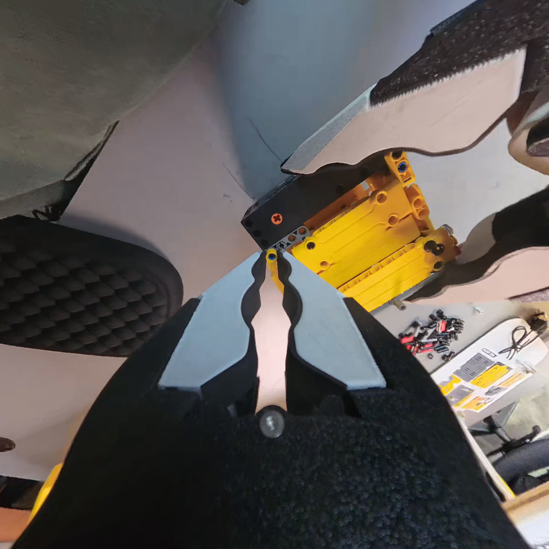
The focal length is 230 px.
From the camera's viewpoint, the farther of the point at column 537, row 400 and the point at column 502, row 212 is the point at column 537, row 400.
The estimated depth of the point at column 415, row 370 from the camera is 67 millimeters.
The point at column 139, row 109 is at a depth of 161 millimeters.
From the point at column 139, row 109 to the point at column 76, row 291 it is 155 millimeters.
